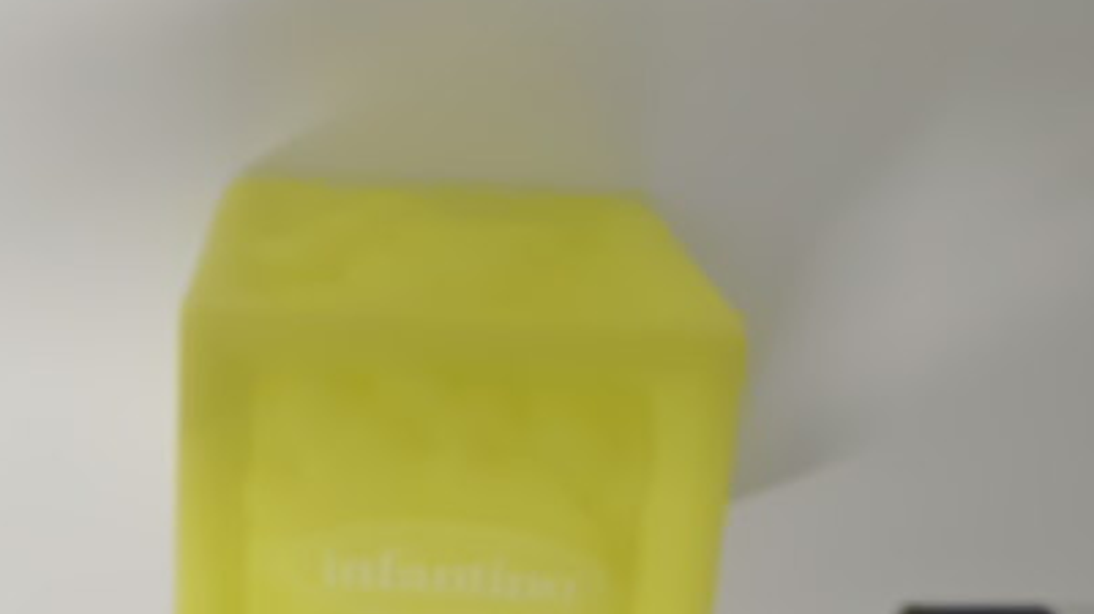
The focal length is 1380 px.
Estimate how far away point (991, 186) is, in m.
0.182
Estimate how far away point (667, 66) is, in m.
0.178
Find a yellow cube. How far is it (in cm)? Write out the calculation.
Position in the image: (459, 394)
Edges: (181, 486), (724, 510)
Apparent span = √((724 − 181)² + (510 − 486)²) = 544 px
True span ≈ 5.5 cm
Distance from the camera = focal length × true span ÷ apparent span = 1380 × 5.5 ÷ 544 = 14.0 cm
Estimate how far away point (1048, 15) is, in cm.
17.6
